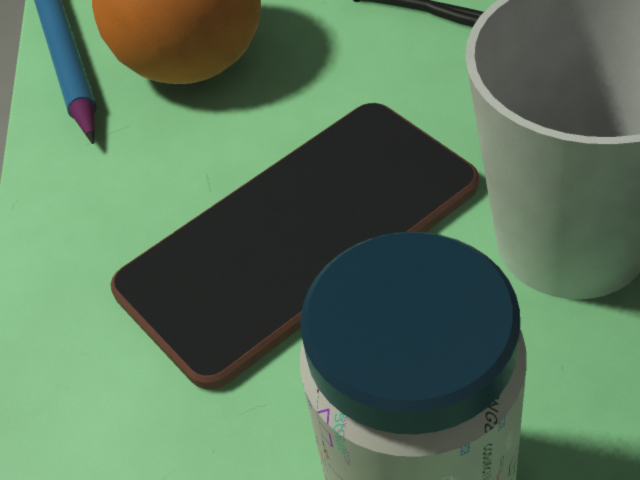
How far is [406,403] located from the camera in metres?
0.236

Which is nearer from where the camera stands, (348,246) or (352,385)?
(352,385)

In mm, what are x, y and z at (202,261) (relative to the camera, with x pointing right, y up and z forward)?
(-48, -9, 402)

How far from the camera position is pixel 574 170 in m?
0.312

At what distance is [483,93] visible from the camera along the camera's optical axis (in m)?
0.318

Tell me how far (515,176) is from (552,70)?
0.065m

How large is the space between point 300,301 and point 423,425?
14.8cm

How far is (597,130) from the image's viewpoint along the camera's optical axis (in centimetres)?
39.2

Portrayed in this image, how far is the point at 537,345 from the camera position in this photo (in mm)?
369

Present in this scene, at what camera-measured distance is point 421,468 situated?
253 mm

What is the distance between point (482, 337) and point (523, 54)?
15.6 cm

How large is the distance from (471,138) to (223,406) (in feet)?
0.547

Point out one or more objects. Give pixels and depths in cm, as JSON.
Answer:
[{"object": "jar", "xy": [414, 362], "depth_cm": 24.2}]

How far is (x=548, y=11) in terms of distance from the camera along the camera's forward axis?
0.358 metres

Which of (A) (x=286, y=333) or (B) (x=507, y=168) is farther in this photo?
(A) (x=286, y=333)

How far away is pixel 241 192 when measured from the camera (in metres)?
0.424

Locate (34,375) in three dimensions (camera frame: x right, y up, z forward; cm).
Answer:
(-11.1, -5.3, 38.5)

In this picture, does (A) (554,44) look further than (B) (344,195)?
No
